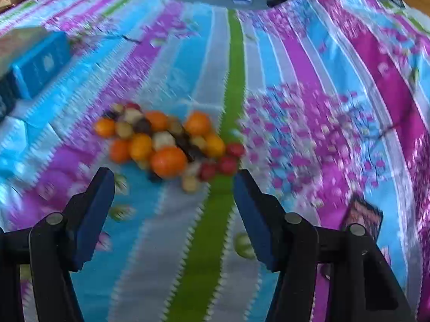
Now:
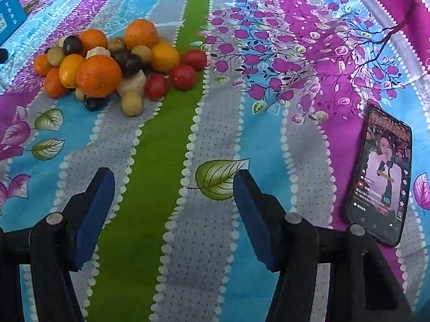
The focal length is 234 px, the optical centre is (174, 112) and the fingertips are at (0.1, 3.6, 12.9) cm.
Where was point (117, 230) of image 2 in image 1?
[185, 277]
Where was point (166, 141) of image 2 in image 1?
[214, 217]
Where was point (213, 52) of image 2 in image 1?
[248, 144]
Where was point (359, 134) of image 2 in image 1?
[343, 218]
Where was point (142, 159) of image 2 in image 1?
[199, 229]
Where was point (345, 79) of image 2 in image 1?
[341, 174]
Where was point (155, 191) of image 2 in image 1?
[207, 251]
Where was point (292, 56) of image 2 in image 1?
[306, 152]
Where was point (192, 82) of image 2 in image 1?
[232, 170]
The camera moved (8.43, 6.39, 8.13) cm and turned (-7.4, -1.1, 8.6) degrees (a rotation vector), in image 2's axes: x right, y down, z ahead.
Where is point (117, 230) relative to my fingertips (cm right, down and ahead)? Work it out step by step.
Same point in image 1: (185, 277)
Lens distortion: too large to triangulate
Depth by eye ≈ 16.0 cm
Right of the camera ≈ -4.3 cm
Down from the camera ≈ 9.1 cm
Offset = (right, down, depth) − fingertips = (-4.3, 9.1, 16.0) − (0.1, 3.6, 12.9) = (-4.4, 5.5, 3.1) cm
Between the fingers? no
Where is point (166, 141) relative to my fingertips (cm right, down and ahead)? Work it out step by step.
Same point in image 1: (214, 217)
Lens distortion: too large to triangulate
Depth by eye ≈ 21.2 cm
Right of the camera = (x − centre x) × depth ÷ focal length = (166 − 174) × 21.2 ÷ 234 = -0.7 cm
Down from the camera = (y − centre y) × depth ÷ focal length = (141 − 112) × 21.2 ÷ 234 = 2.6 cm
Offset = (right, down, depth) − fingertips = (-0.7, 2.6, 21.2) − (0.1, 3.6, 12.9) = (-0.8, -1.0, 8.3) cm
Between the fingers? no
